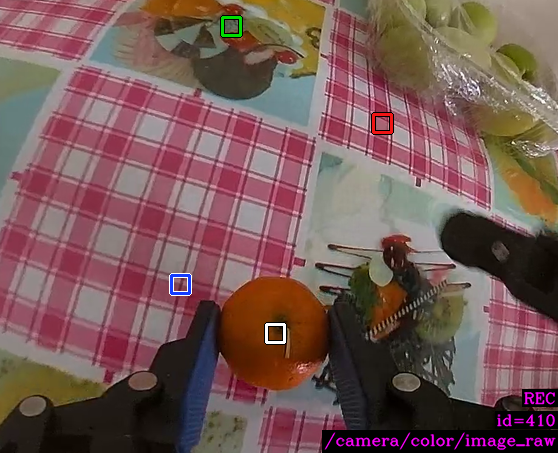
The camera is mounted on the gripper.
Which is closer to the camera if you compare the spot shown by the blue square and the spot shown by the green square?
spot shown by the blue square
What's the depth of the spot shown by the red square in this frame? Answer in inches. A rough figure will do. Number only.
8
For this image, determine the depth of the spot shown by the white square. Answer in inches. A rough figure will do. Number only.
4
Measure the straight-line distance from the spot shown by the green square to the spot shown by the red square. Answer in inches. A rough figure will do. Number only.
4
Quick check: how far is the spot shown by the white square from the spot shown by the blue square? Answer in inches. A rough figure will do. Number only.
2
